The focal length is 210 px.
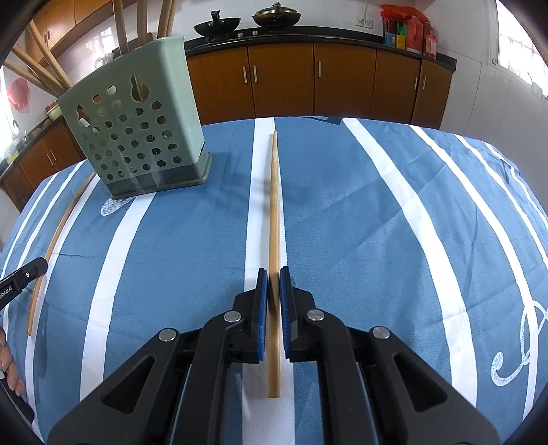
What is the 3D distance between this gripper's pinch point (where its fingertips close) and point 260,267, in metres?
0.01

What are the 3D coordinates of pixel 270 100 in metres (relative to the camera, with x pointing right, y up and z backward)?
(-0.023, 0.742, -1.138)

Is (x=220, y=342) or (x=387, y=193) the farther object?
(x=387, y=193)

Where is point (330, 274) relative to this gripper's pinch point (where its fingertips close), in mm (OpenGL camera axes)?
(35, 3, 0)

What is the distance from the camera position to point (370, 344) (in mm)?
60

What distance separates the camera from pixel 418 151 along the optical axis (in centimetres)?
22.8

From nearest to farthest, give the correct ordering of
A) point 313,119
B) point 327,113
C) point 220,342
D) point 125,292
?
point 220,342, point 125,292, point 313,119, point 327,113

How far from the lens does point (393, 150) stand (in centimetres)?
22.5

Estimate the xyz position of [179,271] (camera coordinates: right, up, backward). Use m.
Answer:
(-0.067, -0.035, -0.136)

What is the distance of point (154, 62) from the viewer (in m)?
0.10

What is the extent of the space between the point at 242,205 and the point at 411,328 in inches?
6.13

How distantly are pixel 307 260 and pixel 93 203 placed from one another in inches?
10.51

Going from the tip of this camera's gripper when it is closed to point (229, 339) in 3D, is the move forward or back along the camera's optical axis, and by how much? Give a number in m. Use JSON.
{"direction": "back", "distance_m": 0.062}

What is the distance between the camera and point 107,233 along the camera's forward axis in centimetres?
16.3

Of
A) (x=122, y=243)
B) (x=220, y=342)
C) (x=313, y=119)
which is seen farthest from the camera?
(x=313, y=119)

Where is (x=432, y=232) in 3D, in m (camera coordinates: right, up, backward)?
(0.133, -0.009, -0.142)

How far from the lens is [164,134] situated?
0.15 meters

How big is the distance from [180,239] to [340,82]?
53.01 inches

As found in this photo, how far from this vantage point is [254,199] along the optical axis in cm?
17.8

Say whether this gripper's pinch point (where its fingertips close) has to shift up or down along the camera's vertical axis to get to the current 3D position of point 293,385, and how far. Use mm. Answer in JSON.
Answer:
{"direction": "down", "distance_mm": 50}

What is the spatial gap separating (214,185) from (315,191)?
94mm

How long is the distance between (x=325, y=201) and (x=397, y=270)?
0.266ft

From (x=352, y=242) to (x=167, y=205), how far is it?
0.536 ft

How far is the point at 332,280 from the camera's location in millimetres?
127

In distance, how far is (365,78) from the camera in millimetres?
1026

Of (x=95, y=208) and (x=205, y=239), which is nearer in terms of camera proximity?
(x=205, y=239)

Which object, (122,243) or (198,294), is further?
(122,243)
